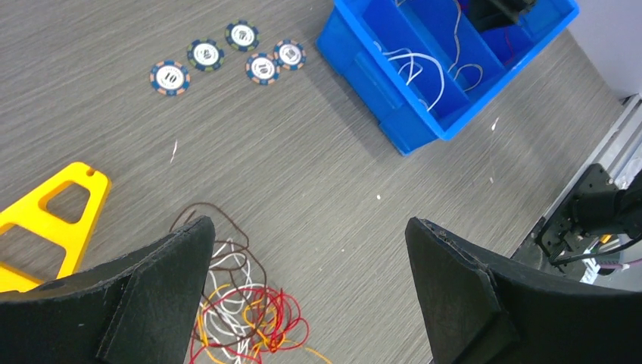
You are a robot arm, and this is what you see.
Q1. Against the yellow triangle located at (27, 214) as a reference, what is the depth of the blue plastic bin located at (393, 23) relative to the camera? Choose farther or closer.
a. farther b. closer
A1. a

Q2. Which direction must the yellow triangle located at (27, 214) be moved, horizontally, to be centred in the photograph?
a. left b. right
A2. b

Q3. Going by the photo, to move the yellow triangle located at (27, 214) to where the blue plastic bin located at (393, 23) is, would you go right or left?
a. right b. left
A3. a

